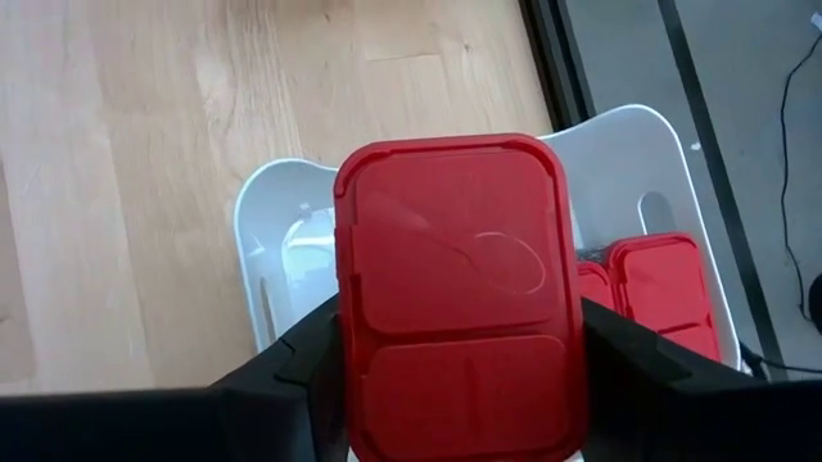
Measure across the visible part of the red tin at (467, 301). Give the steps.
True size ≈ 4.4 cm
Endpoints: (341, 309), (578, 294)
Size in the image = √((578 - 341)² + (309 - 294)²) = 237 px
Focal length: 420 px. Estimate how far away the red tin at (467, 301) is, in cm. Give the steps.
Depth = focal length · true size / size in the image = 420 · 4.4 / 237 = 7.8 cm
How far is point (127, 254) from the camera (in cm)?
20.6
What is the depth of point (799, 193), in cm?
144.2
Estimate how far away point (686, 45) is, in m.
1.431
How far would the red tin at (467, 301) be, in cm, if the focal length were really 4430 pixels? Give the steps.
Depth = focal length · true size / size in the image = 4430 · 4.4 / 237 = 82.2 cm
